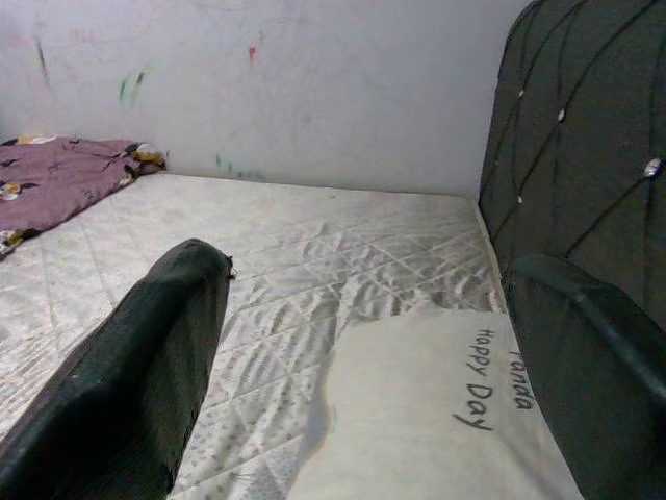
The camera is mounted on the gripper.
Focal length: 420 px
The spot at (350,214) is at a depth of 114.3 cm.
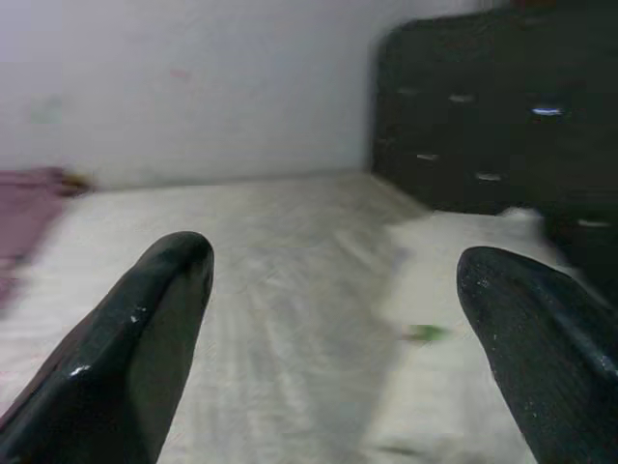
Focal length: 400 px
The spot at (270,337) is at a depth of 69.4 cm.
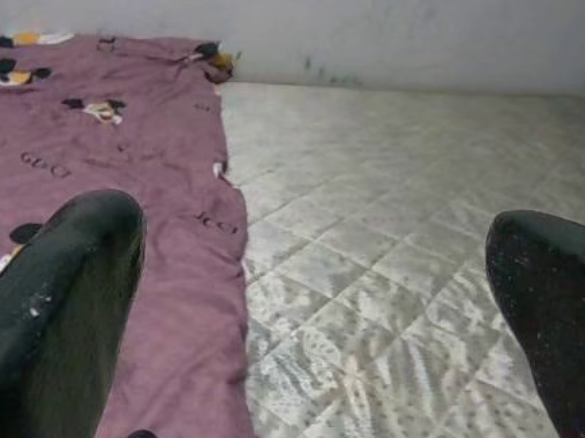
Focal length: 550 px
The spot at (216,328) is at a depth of 59.7 cm.
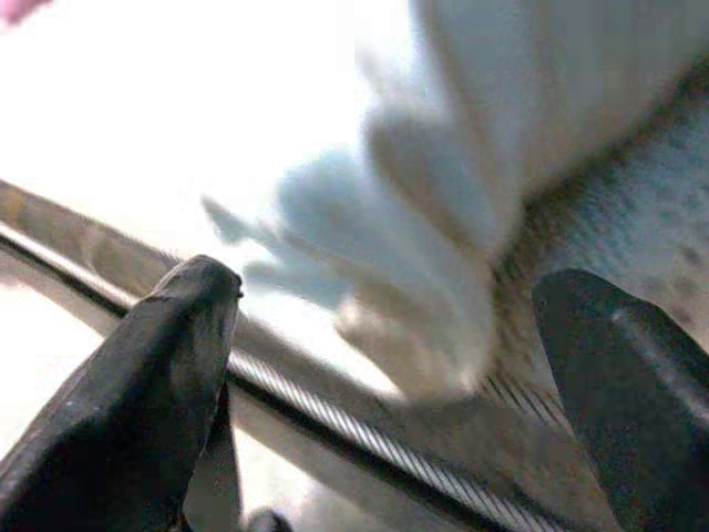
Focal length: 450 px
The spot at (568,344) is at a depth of 8.9 cm.
